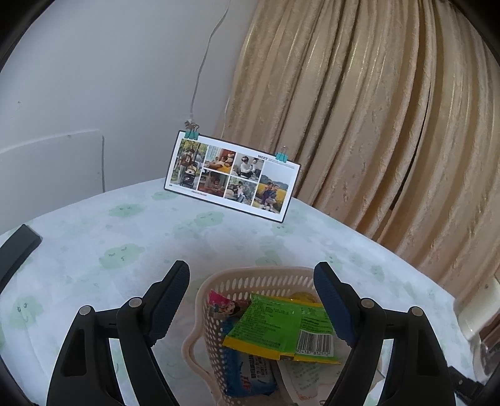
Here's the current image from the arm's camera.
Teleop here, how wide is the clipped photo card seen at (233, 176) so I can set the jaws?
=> 14.0 centimetres
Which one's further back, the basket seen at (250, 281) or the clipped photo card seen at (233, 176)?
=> the clipped photo card
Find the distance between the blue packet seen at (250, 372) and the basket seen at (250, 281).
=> 9.6 centimetres
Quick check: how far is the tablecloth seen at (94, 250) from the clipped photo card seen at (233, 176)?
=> 31.6 centimetres
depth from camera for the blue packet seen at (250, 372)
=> 12.7 centimetres
